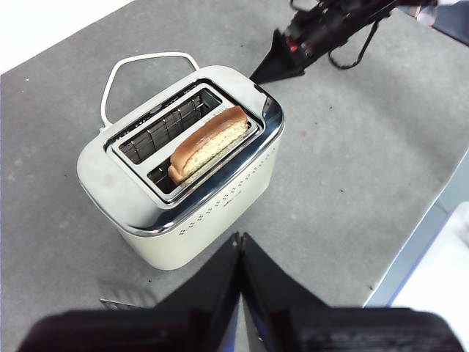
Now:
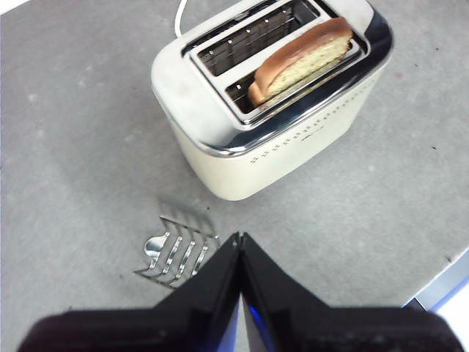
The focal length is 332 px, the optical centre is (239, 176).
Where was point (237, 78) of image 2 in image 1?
[157, 164]
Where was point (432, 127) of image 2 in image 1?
[337, 174]
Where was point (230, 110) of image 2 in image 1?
[153, 192]
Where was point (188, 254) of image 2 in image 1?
hidden
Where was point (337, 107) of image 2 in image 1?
[248, 174]
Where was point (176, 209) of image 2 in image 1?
[118, 288]
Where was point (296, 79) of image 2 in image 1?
[208, 157]
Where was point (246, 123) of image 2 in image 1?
[169, 202]
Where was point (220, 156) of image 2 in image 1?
[150, 235]
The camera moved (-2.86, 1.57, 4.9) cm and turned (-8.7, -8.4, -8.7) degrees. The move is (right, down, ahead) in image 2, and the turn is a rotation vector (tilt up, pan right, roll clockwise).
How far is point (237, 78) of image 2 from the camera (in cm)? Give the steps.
Same point in image 1: (157, 164)
Lens distortion: small
Corrected for the turn = (157, 164) rotated by (8.7, 8.4, 8.7) degrees = (213, 105)
Parallax in y = 105 - 78 = 27 px
Pixels from centre = 105 - 176 = -71 px
Depth = (focal length * move down - pixels from centre * move ahead) / parallax = (332 * 1.57 - (-71) * 4.9) / 27 = (521.24 - (-347.9)) / 27 = 869.14 / 27 = 32.2 cm
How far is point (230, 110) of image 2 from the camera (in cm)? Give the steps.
Same point in image 1: (153, 192)
Lens distortion: small
Corrected for the turn = (153, 192) rotated by (8.7, 8.4, 8.7) degrees = (205, 132)
Parallax in x = 205 - 230 = -25 px
Pixels from centre = 205 - 239 = -34 px
Depth = (focal length * move right - pixels from centre * move ahead) / parallax = (332 * (-2.86) - (-34) * 4.9) / (-25) = (-949.52 - (-166.6)) / (-25) = -782.92 / (-25) = 31.3 cm
